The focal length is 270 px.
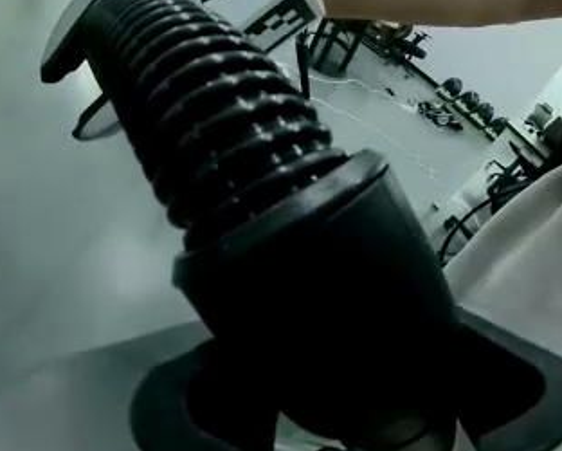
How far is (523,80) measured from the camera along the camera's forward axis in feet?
8.950

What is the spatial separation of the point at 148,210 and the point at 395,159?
168.7 centimetres

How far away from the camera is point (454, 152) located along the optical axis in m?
2.430

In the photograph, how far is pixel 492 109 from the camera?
3167 millimetres

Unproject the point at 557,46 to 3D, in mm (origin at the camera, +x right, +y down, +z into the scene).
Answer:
(4039, -2634, 2116)

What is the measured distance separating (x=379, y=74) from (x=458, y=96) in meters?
1.634

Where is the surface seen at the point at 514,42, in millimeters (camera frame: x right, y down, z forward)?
(3471, -2788, 2542)

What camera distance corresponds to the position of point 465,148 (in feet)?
8.633

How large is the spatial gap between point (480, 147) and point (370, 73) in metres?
1.846

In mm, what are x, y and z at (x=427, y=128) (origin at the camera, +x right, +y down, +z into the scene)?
(1580, -1043, 2543)

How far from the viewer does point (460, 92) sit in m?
3.449

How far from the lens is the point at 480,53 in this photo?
298.0cm

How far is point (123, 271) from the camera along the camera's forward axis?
38.94 inches

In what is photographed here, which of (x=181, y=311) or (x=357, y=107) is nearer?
(x=181, y=311)

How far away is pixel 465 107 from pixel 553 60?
66.82 inches

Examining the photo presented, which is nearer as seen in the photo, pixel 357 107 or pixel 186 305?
pixel 186 305

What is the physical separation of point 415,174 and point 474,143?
1.943 m

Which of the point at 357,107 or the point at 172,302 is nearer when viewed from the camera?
the point at 172,302

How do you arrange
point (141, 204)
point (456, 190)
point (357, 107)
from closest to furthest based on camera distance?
point (141, 204) < point (456, 190) < point (357, 107)

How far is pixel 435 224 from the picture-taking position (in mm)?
1610

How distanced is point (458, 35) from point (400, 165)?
11.130 ft

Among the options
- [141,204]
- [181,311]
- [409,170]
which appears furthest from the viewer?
[409,170]

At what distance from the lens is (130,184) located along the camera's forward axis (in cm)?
118.5
